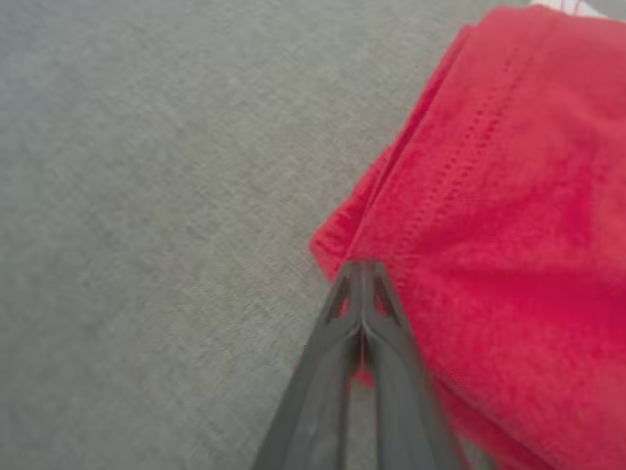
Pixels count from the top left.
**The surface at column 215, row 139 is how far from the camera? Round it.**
approx. 15cm

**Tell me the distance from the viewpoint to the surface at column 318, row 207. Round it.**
approx. 13cm

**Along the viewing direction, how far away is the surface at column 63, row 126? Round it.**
approx. 16cm

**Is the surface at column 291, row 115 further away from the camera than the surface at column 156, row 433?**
yes

